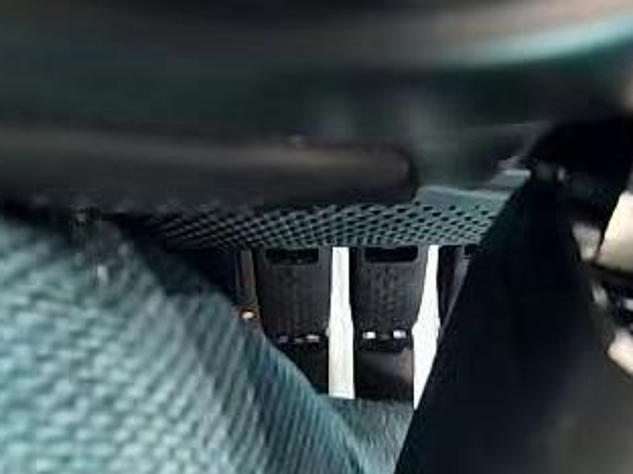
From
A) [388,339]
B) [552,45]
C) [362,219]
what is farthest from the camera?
[388,339]

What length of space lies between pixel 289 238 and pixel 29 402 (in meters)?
0.049

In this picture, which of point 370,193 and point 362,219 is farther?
point 362,219

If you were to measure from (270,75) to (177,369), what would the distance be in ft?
0.115

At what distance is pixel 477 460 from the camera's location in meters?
0.061

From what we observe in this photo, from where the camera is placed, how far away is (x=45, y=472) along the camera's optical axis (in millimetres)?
57

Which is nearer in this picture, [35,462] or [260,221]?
[35,462]

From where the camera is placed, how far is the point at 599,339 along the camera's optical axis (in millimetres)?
51

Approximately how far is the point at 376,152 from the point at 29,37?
31mm

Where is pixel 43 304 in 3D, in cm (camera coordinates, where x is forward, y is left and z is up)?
(6.2, 2.7, -0.7)

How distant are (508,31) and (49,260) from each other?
49mm

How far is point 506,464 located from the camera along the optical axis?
0.189 feet

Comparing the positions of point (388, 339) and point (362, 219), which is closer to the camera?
point (362, 219)

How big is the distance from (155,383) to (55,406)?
0.035 ft

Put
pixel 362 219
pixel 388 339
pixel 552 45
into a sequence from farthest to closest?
pixel 388 339 → pixel 362 219 → pixel 552 45

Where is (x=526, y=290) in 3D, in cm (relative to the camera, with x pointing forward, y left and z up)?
(5.9, -2.1, -0.5)

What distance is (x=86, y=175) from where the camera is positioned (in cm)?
6.2

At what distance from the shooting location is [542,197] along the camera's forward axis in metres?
0.062

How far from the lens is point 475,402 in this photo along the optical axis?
63 millimetres

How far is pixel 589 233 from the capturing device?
0.187 ft

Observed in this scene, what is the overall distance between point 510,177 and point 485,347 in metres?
0.021

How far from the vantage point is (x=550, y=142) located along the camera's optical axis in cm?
6.2

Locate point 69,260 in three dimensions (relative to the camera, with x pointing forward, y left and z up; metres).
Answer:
(0.067, 0.026, -0.003)
